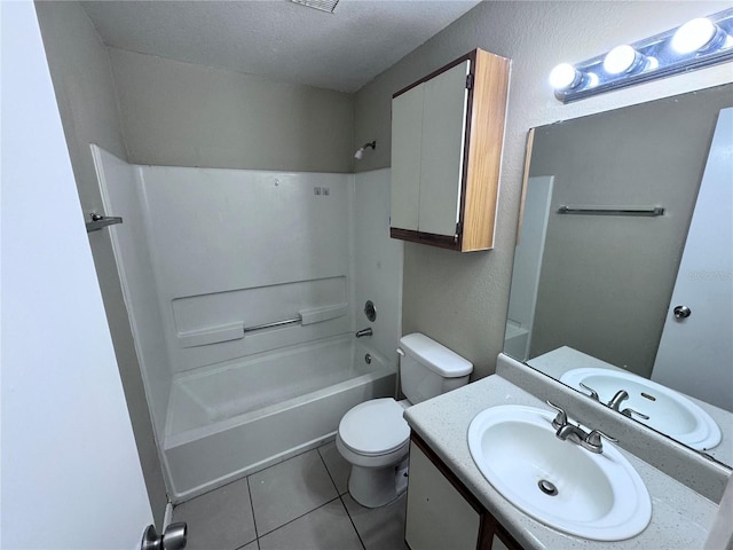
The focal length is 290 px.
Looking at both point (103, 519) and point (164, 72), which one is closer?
point (103, 519)

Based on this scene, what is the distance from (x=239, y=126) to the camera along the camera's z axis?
202 cm

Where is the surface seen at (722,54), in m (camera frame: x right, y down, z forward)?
(0.87, -0.54, 0.71)

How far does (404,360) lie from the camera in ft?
5.65

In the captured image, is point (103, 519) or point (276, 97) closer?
point (103, 519)

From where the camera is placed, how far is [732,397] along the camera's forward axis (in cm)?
77

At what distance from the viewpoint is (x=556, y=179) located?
3.51ft

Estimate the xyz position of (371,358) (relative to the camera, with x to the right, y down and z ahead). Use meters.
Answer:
(0.04, 0.67, 2.38)

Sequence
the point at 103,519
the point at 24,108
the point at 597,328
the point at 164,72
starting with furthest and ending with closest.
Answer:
the point at 164,72, the point at 597,328, the point at 103,519, the point at 24,108

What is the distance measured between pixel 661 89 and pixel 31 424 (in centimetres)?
144

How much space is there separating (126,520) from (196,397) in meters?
1.88

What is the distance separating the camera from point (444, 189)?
1.25m

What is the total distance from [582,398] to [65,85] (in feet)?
6.88

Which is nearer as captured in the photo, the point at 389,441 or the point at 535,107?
the point at 535,107

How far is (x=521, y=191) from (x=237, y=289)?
1967mm

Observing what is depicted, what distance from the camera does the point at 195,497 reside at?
5.33 ft

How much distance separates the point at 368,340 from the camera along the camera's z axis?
250 cm

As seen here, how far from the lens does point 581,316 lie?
3.50 feet

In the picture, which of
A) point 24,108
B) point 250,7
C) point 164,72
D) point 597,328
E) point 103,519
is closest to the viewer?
point 24,108

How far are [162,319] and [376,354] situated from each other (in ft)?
5.09

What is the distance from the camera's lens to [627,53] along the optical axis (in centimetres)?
82

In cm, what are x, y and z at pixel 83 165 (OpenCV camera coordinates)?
(-102, -39, 106)

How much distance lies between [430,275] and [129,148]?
1.96 m
